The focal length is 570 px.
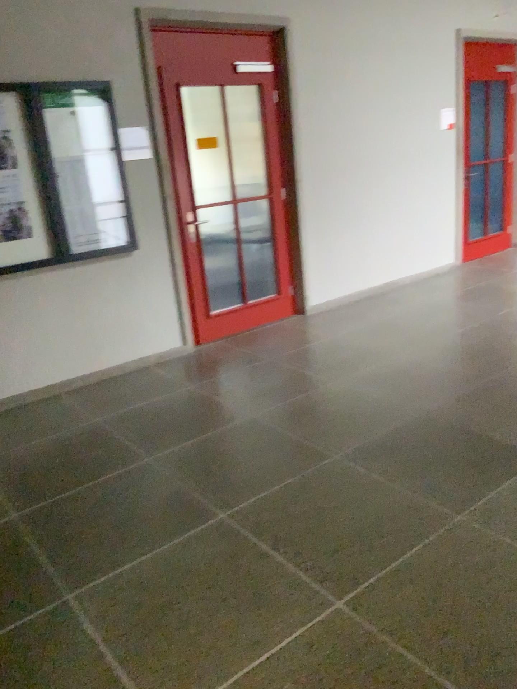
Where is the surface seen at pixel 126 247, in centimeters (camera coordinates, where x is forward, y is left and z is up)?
(421, 96, 65)

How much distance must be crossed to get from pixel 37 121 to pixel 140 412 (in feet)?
6.40

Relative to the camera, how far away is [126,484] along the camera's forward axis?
276 centimetres

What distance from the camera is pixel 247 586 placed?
2033 mm

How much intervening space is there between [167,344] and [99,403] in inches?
37.2

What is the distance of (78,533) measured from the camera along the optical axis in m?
2.42

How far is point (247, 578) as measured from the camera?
2074mm

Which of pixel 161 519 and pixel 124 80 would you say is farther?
pixel 124 80

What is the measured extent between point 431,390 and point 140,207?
2415 millimetres

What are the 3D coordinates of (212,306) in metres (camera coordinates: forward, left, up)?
(4.91, 0.38, 0.26)

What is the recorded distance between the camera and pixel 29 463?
3057 mm

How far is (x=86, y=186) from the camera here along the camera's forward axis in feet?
12.9

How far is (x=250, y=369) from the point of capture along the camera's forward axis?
4141 millimetres

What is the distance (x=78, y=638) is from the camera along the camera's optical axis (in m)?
1.88

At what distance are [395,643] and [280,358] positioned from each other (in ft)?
8.79

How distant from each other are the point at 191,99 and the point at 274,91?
2.76 feet

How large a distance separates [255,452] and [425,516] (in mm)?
961

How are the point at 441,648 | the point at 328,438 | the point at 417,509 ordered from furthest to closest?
the point at 328,438, the point at 417,509, the point at 441,648

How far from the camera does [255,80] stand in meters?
4.72

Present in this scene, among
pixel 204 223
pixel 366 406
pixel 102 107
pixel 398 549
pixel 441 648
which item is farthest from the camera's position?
pixel 204 223

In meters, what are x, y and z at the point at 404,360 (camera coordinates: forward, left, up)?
(4.03, -1.03, -0.17)

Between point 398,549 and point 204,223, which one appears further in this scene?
point 204,223
